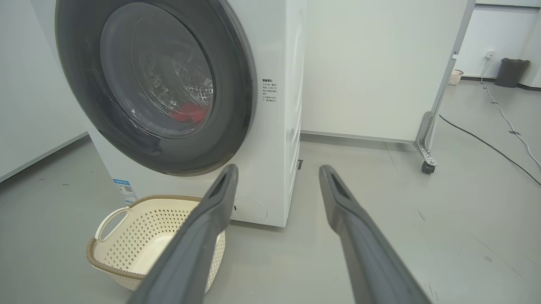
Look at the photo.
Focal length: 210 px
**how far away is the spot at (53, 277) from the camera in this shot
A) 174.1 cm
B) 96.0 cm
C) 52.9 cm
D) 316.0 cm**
C

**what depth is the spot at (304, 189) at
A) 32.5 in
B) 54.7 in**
A

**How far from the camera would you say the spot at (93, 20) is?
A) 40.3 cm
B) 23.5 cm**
A

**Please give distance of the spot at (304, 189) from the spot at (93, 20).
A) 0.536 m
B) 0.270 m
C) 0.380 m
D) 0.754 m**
D

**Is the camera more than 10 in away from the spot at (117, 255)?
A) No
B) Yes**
B

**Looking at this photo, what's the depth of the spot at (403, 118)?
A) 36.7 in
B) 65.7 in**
A

